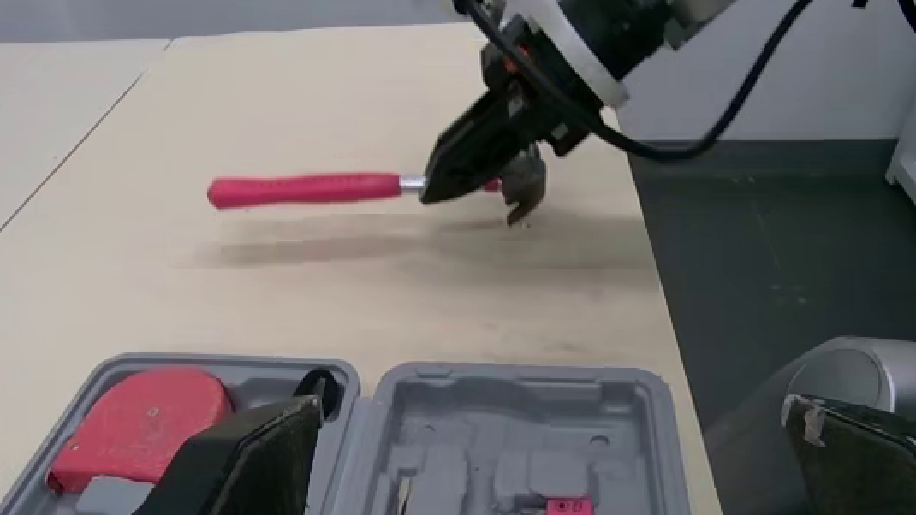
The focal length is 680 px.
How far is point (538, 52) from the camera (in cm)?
29.7
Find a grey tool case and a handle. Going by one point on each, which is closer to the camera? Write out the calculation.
Grey tool case: at (492, 440), depth ~ 26.5 cm
Handle: at (230, 192), depth ~ 36.1 cm
Comparison: 26.5 < 36.1
Answer: grey tool case
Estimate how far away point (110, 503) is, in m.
0.243
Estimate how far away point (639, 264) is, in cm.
35.8
